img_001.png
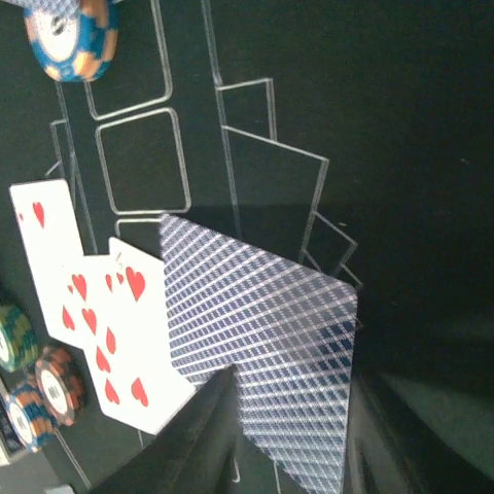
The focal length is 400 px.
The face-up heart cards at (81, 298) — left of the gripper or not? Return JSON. {"value": true}
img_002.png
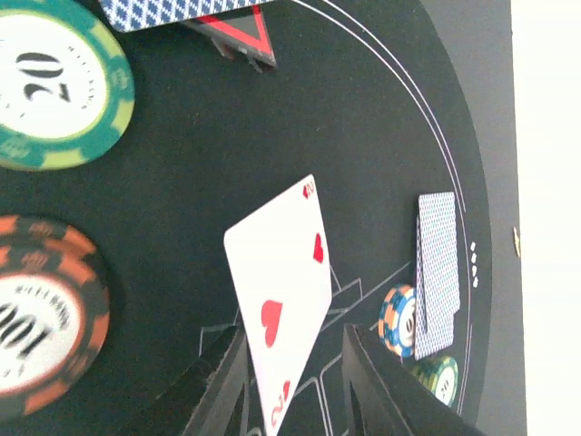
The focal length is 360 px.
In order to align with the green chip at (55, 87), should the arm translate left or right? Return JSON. {"value": "left"}
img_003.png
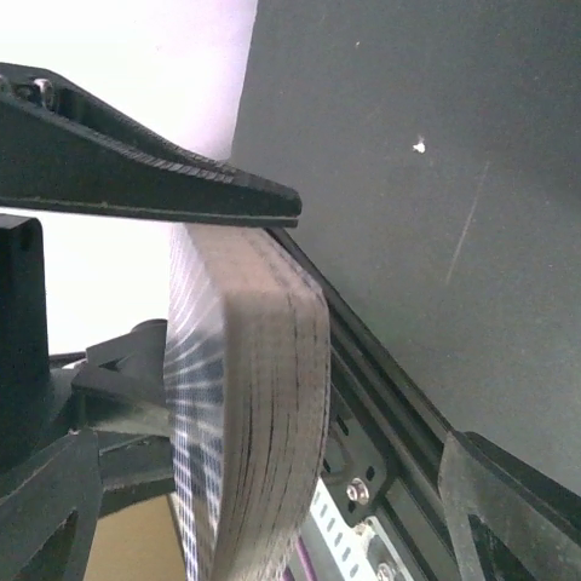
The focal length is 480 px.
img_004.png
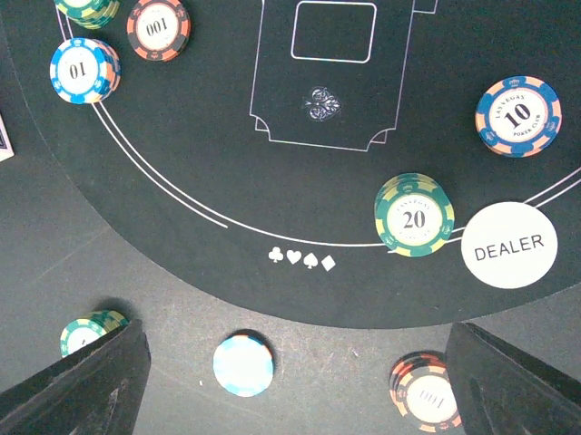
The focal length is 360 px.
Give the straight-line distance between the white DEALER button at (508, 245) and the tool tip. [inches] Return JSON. {"value_in": 6.0}
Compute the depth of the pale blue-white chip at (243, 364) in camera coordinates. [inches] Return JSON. {"value_in": 8.9}
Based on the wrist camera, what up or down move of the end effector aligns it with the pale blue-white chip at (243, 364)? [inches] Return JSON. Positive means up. {"up_in": -4.3}
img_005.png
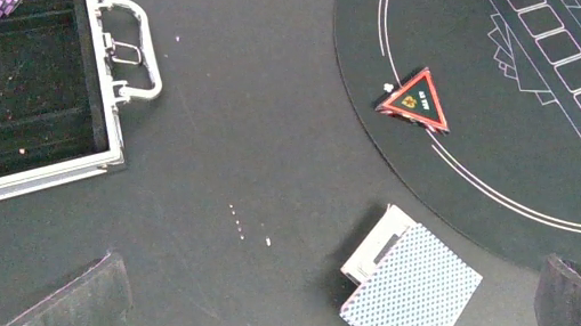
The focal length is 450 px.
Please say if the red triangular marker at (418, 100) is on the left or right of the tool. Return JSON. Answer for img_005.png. {"value": "right"}
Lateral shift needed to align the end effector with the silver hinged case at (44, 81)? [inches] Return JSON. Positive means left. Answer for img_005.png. {"left_in": 9.5}
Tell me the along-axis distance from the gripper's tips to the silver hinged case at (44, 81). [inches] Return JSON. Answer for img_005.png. {"value_in": 10.8}
